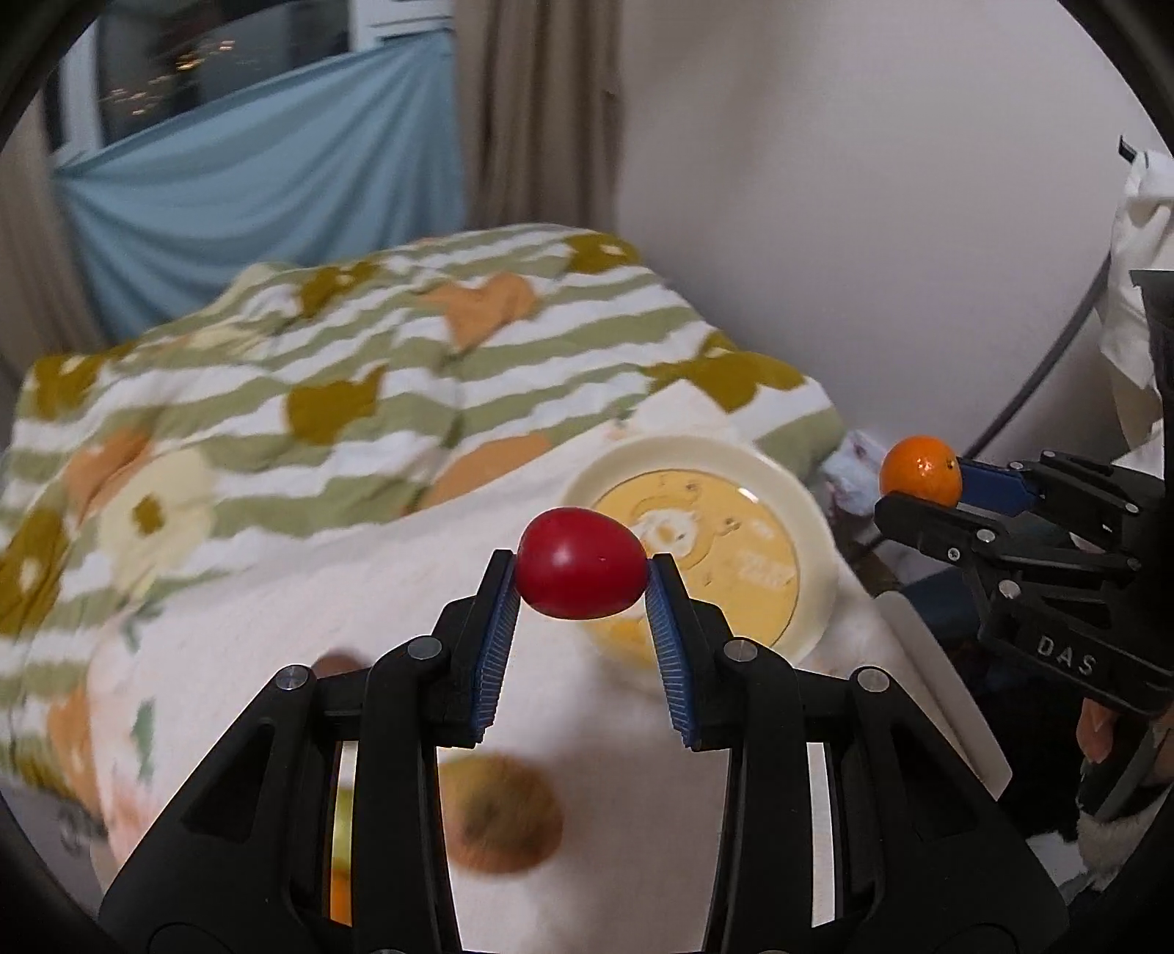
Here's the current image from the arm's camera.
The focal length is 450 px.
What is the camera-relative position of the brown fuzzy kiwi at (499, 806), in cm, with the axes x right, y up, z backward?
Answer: (-3.8, -16.0, -15.3)
